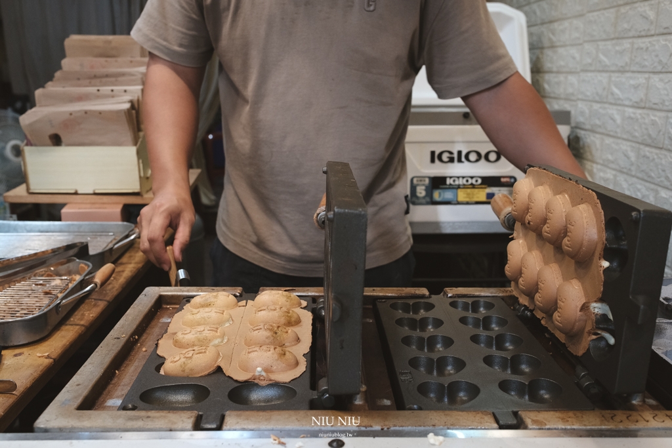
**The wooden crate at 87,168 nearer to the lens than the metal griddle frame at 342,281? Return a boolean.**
False

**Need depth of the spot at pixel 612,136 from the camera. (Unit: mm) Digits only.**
1544

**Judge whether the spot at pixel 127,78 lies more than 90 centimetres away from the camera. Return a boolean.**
True

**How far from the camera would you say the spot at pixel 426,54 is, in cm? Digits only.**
116.9

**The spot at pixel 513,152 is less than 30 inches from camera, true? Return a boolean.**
False

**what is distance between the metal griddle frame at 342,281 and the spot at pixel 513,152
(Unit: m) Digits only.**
0.509

